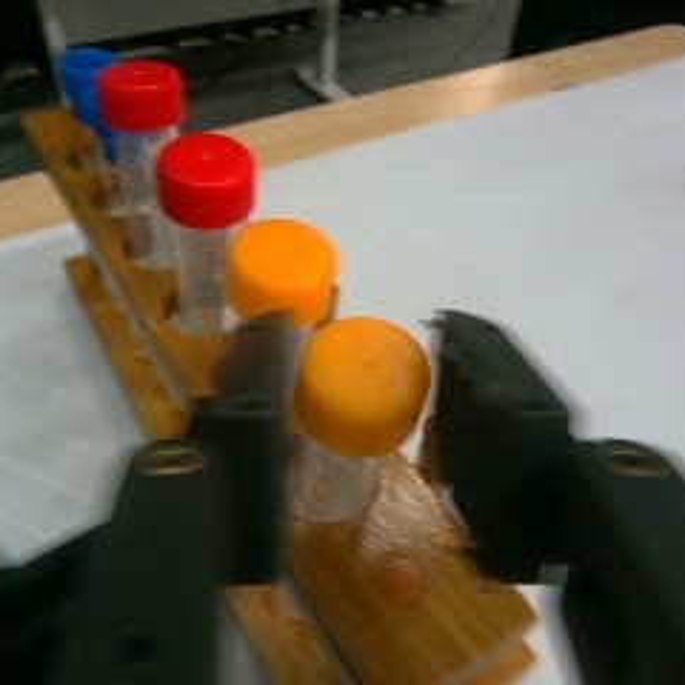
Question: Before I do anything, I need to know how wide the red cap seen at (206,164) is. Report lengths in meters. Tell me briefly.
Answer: Somewhere near 0.019m.

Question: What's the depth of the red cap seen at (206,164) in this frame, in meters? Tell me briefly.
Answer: Close to 0.126m.

